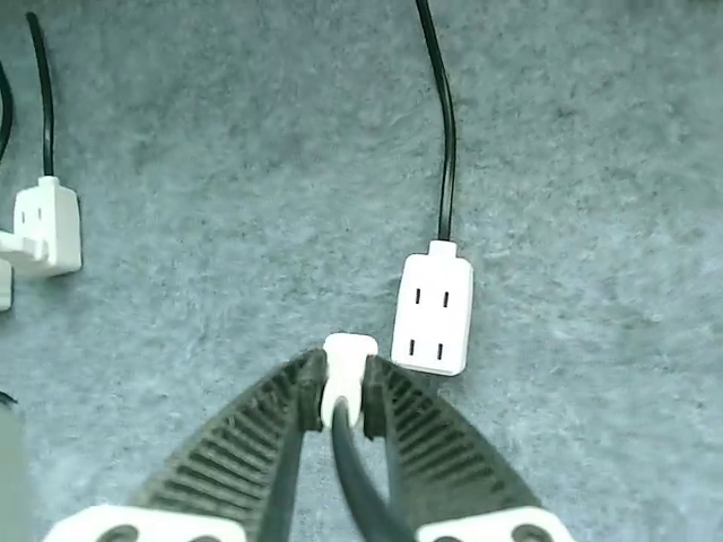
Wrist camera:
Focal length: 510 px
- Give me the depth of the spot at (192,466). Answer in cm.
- That's 8.6 cm.
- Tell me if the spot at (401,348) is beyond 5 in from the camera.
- yes
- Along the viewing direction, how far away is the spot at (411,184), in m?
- 0.244 m or so.
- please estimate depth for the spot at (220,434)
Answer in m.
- It's about 0.095 m away.
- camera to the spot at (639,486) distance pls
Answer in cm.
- About 19.8 cm from the camera.
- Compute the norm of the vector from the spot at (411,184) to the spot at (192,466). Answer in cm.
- 18.1 cm or so.
